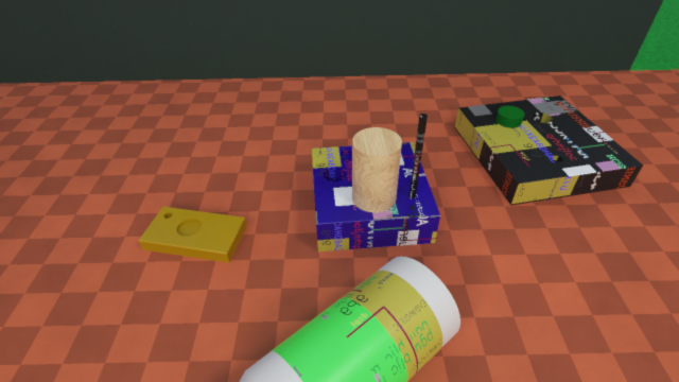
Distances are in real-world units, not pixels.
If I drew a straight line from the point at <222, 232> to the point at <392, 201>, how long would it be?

5 inches

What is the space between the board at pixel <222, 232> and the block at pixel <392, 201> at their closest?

2 inches

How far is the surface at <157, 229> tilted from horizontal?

0 deg

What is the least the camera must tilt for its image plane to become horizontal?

48 deg

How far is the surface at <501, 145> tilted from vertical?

90 deg

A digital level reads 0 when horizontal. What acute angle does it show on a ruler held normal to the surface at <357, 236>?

0 deg

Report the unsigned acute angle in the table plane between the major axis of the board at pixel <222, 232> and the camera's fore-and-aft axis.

78 deg

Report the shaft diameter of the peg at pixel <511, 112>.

1 inch

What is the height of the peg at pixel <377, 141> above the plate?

2 inches

